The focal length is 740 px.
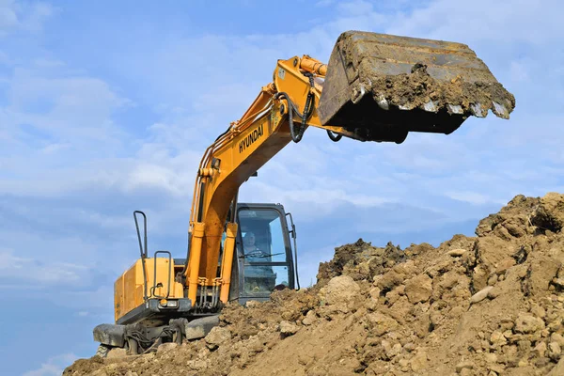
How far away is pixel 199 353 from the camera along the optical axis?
959 cm

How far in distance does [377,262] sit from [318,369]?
2368mm

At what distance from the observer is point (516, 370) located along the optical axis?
4.98 m

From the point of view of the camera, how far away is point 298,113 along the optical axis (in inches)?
332

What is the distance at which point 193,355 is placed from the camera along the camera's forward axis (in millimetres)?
9672

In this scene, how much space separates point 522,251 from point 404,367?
1.48m

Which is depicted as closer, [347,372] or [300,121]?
[347,372]

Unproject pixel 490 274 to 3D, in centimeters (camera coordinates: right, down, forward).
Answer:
(178, 74, 636)

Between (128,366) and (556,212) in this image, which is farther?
(128,366)

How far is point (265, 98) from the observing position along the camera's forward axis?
9.77m

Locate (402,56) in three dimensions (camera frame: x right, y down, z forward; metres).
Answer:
(1.15, -1.25, 7.10)

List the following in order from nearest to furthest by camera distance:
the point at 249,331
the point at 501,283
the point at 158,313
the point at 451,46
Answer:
the point at 501,283, the point at 451,46, the point at 249,331, the point at 158,313

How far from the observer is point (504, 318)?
544 centimetres

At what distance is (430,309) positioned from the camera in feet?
21.5

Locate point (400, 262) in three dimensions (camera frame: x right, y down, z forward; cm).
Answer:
(137, 86, 855)

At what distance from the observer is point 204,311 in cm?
1141

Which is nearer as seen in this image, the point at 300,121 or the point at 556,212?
the point at 556,212

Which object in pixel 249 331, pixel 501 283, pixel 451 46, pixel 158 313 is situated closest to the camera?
pixel 501 283

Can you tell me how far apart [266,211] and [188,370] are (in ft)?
10.8

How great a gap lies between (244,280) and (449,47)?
16.6 feet

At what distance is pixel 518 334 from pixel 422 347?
959mm

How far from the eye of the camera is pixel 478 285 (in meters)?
6.35

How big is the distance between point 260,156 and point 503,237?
4.00 metres
